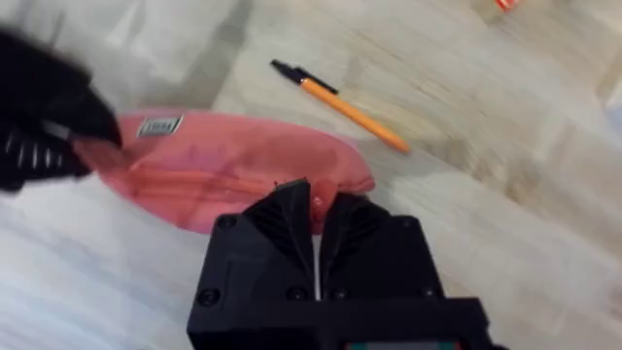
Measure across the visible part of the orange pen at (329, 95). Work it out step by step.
Actual size ≈ 14.3 cm
Edges: (274, 60), (408, 147)
Apparent size = sqrt((408 - 274)^2 + (147 - 60)^2) = 160 px
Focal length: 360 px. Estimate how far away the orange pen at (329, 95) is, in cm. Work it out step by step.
Depth = focal length * actual size / apparent size = 360 * 14.3 / 160 = 32.2 cm
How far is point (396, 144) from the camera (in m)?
0.32
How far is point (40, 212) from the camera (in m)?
0.32
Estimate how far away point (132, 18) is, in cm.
32.2
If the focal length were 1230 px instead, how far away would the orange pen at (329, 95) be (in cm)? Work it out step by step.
Depth = focal length * actual size / apparent size = 1230 * 14.3 / 160 = 109.9 cm
